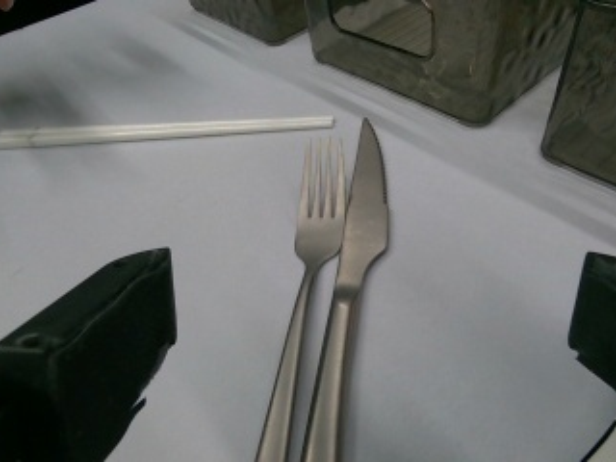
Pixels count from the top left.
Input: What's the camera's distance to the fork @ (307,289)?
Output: 18 cm
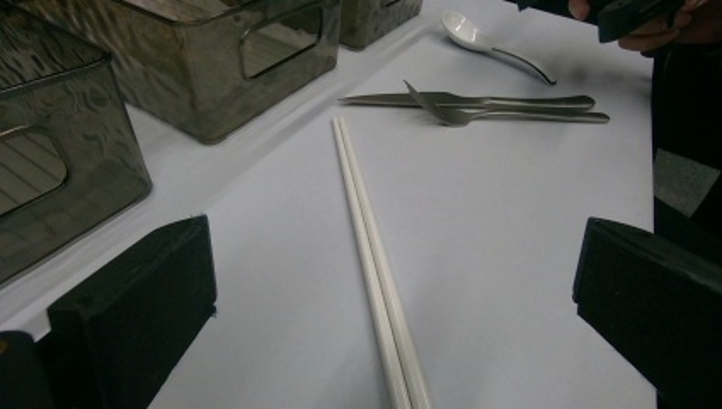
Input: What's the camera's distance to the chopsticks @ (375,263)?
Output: 19 cm
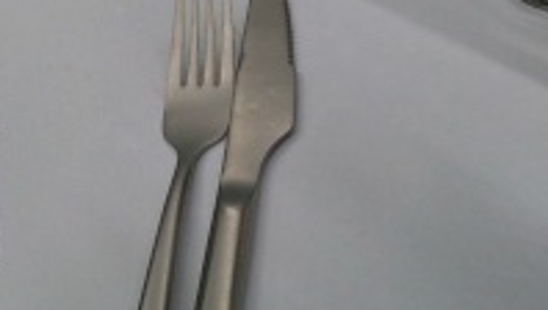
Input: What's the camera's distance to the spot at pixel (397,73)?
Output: 20 cm
